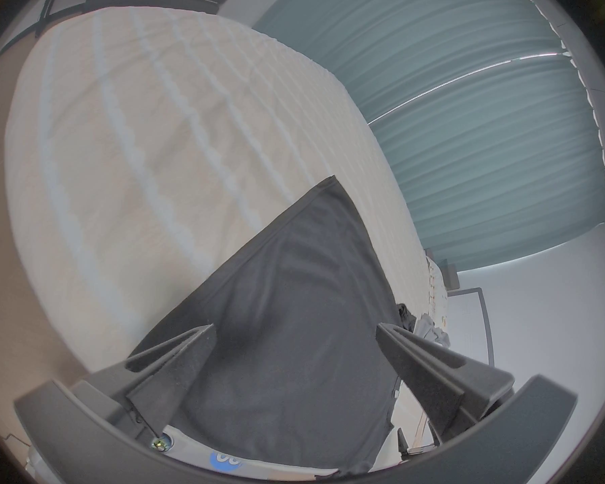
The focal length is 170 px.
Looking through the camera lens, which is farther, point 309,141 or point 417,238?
point 417,238

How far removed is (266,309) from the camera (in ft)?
0.57

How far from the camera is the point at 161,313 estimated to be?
105 mm

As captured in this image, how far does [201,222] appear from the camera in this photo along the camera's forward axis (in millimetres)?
147

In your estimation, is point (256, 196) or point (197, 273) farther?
point (256, 196)

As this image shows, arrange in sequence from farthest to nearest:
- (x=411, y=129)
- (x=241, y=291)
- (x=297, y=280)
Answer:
1. (x=411, y=129)
2. (x=297, y=280)
3. (x=241, y=291)

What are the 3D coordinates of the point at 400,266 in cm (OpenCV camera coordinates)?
(36.5, 9.1, 60.2)

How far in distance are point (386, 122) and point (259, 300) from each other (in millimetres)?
1589

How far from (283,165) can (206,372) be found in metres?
0.27

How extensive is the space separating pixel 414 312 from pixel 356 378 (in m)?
0.56

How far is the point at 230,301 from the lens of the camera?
148mm

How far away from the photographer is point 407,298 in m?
0.60

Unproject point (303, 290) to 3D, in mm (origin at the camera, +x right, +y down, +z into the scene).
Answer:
(1, 61, 215)

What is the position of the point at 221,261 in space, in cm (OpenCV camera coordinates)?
(-7.6, 1.9, 15.4)

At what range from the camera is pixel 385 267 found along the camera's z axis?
0.46 meters

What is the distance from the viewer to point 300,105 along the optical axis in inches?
13.89

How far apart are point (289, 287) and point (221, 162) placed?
0.534 feet

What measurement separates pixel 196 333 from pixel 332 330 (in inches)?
8.24

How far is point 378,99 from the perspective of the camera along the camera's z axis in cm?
107.7

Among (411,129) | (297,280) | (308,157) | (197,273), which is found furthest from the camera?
(411,129)

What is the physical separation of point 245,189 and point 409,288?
72.0 cm

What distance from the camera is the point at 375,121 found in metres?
1.19

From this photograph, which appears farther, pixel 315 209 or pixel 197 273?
pixel 315 209
